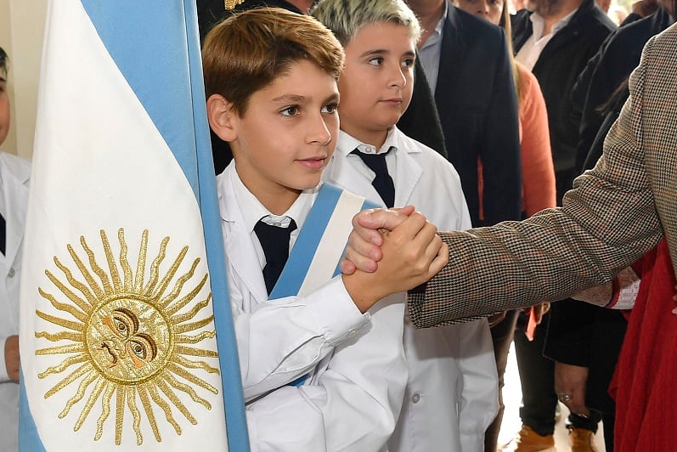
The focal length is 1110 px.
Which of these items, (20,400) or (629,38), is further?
(629,38)

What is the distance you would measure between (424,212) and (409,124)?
0.44m

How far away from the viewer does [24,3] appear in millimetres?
2651

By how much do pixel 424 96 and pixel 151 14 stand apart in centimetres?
149

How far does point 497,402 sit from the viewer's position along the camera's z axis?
265cm

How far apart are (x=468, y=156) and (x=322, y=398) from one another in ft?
5.33

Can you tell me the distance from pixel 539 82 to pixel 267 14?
253 centimetres

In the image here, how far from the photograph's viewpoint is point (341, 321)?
5.28 feet

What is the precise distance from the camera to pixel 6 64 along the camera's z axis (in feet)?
8.29

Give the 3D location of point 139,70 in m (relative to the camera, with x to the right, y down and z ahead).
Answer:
(-0.24, -0.19, 1.37)

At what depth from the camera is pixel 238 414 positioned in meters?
1.47

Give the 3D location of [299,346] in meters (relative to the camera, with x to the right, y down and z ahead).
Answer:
(-0.05, 0.17, 1.61)

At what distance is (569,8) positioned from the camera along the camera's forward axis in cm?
430

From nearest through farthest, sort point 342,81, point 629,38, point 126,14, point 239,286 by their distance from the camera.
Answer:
1. point 126,14
2. point 239,286
3. point 342,81
4. point 629,38

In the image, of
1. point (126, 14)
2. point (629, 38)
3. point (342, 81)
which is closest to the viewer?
point (126, 14)

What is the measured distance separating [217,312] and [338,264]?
0.37 m

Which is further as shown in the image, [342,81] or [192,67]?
[342,81]

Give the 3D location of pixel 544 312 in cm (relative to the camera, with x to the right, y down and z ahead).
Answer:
(61, 25, 326)

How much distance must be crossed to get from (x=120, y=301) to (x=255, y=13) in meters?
0.69

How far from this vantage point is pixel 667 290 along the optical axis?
82.6 inches

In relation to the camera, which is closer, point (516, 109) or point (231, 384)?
point (231, 384)

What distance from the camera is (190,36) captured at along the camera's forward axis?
1.44 m

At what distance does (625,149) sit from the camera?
1773mm
